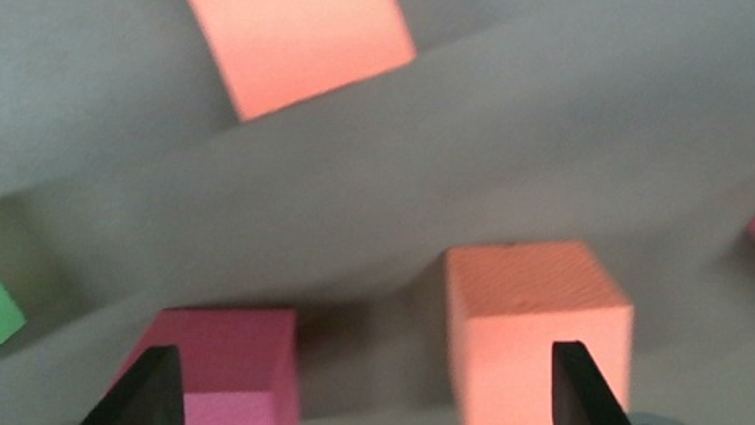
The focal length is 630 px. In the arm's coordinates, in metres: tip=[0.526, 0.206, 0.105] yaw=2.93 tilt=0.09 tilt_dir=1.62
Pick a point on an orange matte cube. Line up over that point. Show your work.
Orange matte cube: at (536, 346)
Where the gripper would land: (375, 210)
Error right in the image ≈ 0.057 m
Error up in the image ≈ -0.032 m
Image right, in the arm's axes = (cos(yaw), sin(yaw)) = (cos(2.93), sin(2.93)) = (-0.978, 0.210)
Image up, in the arm's axes = (-sin(yaw), cos(yaw)) = (-0.210, -0.978)
Move = error right * image right + error up * image up = 0.057 * (-0.978, 0.210) + (-0.032) * (-0.210, -0.978) = (-0.049, 0.043) m
New position = tip + move = (0.526, 0.206) + (-0.049, 0.043) = (0.477, 0.249) m
Distance to move = sqrt((-0.049)^2 + 0.043^2) = 0.065 m
Already lined up (within 0.02 m)? 0.065 >= 0.02, so no
